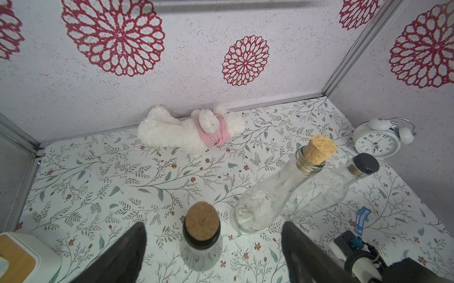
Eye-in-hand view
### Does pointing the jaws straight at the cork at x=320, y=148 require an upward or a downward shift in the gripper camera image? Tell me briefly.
Needs to go up.

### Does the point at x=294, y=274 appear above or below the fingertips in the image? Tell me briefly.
The point at x=294, y=274 appears below the fingertips in the image.

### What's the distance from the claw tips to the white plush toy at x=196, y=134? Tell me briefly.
13.9 inches away.

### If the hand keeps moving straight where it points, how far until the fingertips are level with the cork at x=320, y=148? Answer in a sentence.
It's 2.7 inches.

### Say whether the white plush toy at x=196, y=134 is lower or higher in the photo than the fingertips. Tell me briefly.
In the photo, the white plush toy at x=196, y=134 appears higher than the fingertips.

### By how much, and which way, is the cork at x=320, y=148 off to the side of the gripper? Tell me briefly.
3.9 inches right or so.

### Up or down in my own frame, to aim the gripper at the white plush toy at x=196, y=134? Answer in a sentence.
The gripper should go down.

